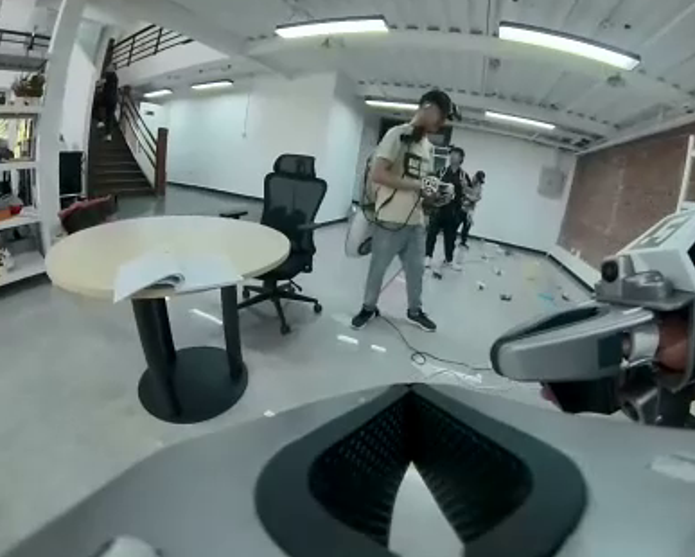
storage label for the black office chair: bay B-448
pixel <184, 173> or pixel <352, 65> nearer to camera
pixel <352, 65>
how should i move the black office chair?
hold it by the backrest and roll it slowly, keeping its wheels clear of the cable on the floor.
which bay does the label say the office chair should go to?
the label says it goes to bay B-448.
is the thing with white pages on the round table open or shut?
lying open
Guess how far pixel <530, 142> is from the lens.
4.29 m
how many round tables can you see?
just one
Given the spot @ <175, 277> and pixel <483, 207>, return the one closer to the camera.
the spot @ <175, 277>
